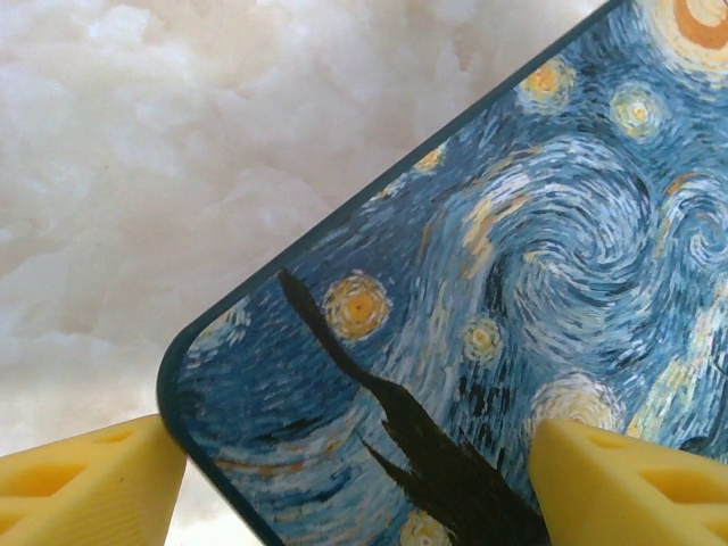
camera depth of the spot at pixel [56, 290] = 14 centimeters
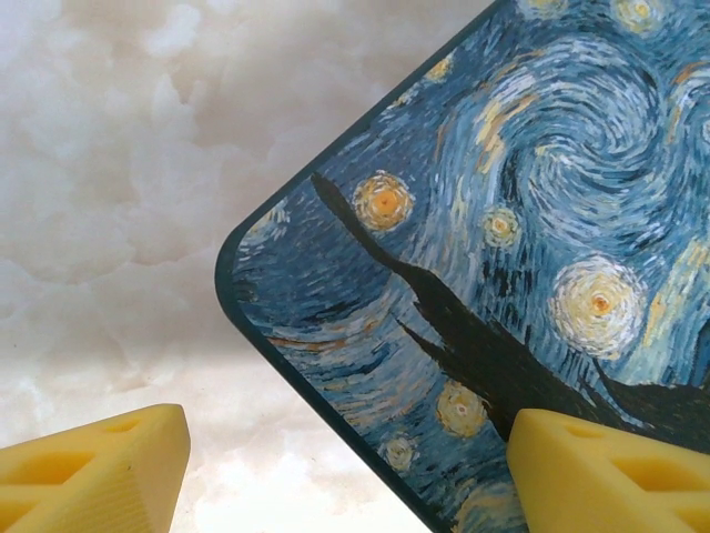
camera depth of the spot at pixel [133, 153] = 16 centimeters
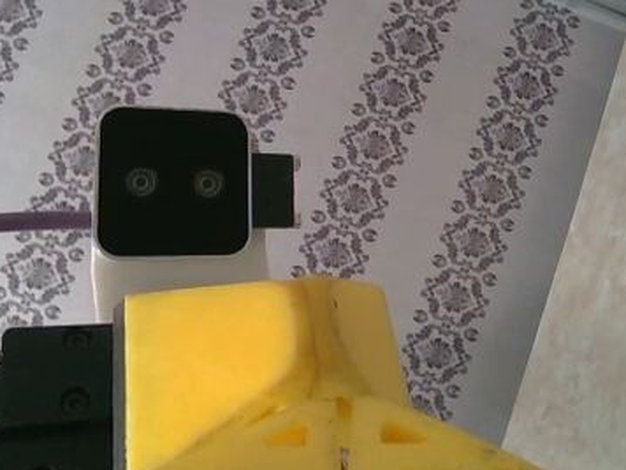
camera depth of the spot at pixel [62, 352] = 17 centimeters
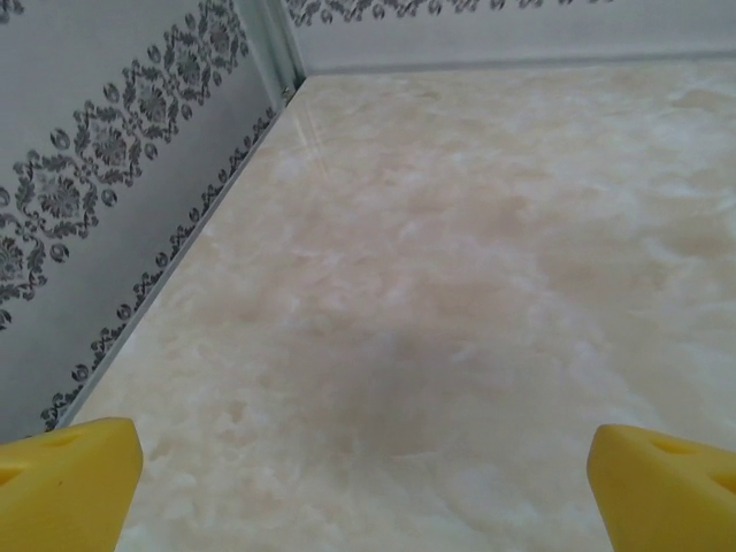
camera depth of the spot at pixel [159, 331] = 32 centimeters
